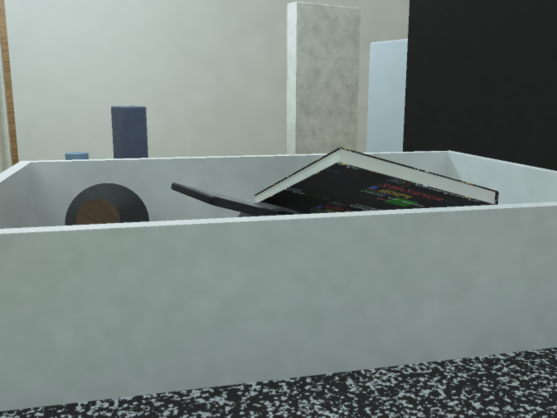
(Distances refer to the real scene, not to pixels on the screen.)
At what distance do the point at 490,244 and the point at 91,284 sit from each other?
29.3 centimetres

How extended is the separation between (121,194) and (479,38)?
2.520 feet

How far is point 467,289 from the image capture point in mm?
443

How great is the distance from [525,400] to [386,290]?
0.12 metres

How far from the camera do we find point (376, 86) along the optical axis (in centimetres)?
207.3

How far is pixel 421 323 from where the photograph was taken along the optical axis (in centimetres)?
43.9

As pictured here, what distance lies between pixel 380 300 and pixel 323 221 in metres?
0.08

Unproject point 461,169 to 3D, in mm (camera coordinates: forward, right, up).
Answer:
(807, 257, 55)

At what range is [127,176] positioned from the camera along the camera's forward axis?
74.3 centimetres

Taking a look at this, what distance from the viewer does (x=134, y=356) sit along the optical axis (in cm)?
39.1

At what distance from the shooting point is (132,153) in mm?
2572

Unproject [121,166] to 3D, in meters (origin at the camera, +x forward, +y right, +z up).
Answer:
(0.738, -0.203, 0.055)

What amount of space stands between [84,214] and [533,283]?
351mm

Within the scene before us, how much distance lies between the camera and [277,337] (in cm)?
41.3

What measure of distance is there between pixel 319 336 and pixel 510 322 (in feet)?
0.52

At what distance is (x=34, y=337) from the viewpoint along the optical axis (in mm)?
372

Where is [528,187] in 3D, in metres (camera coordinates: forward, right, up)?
(0.669, 0.291, 0.026)

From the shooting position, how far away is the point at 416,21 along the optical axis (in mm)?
1138
